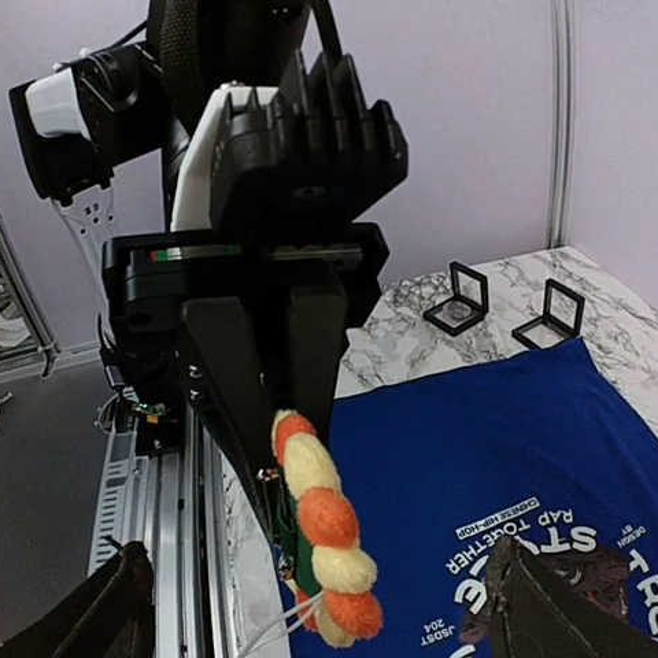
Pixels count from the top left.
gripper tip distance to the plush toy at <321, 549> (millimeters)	6
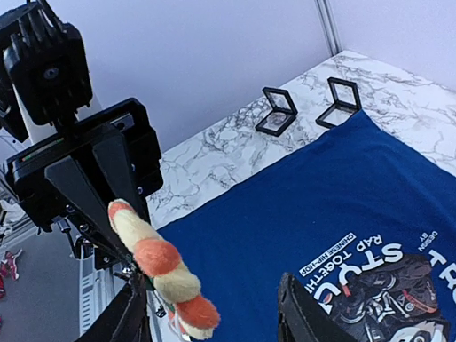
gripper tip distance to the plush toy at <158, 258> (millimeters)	21
